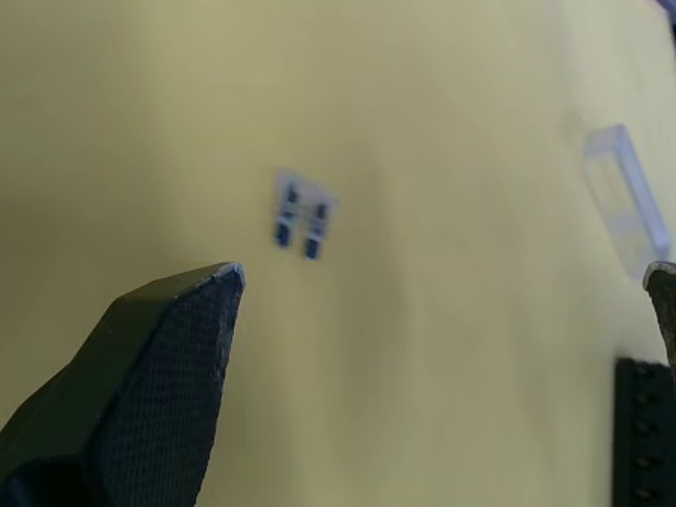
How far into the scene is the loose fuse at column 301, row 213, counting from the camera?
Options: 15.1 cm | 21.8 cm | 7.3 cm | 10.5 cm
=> 15.1 cm
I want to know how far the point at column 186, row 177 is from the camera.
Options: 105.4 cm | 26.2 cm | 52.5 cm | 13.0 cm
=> 13.0 cm
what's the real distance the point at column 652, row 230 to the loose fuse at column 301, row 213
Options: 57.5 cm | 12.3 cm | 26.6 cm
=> 26.6 cm
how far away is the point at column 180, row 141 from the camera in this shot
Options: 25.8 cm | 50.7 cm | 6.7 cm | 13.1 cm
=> 13.1 cm
